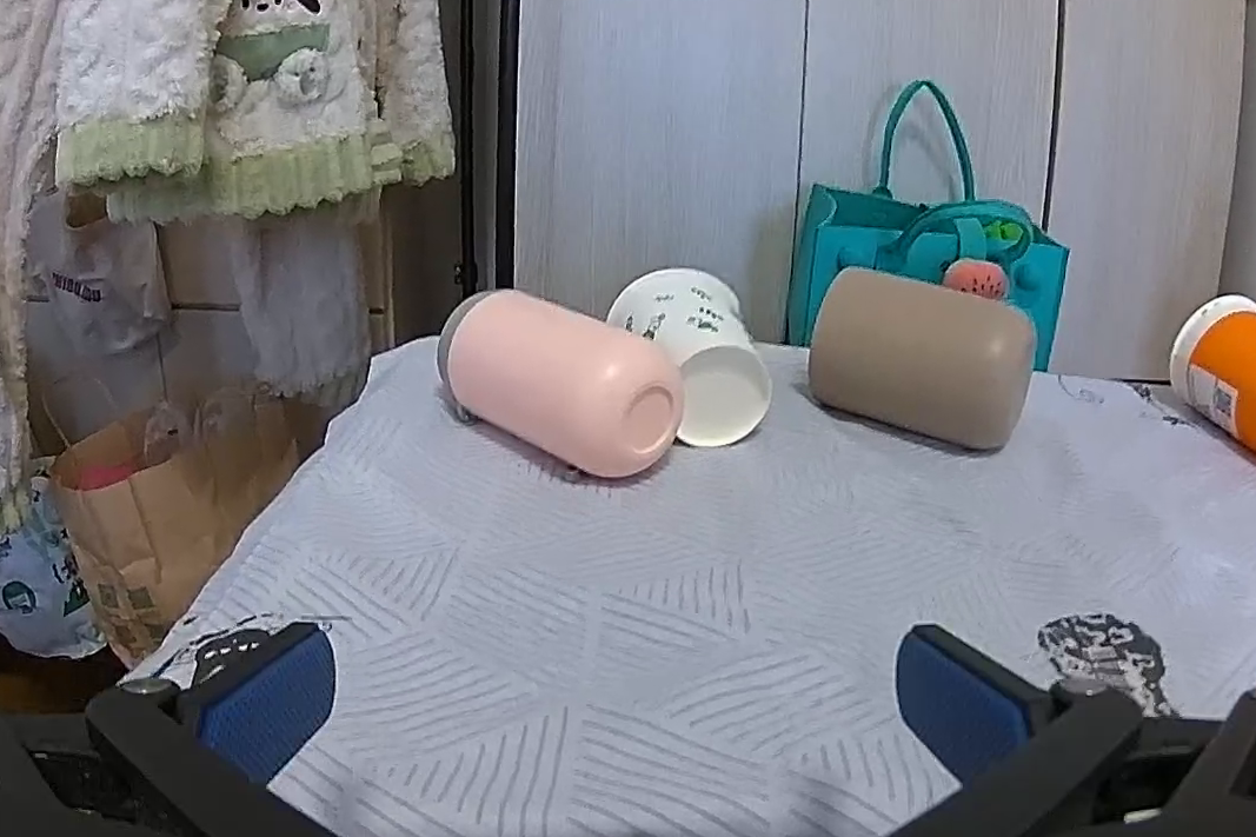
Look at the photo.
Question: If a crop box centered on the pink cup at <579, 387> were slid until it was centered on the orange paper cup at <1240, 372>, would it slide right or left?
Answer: right

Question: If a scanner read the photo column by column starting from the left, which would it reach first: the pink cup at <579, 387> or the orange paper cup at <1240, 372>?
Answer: the pink cup

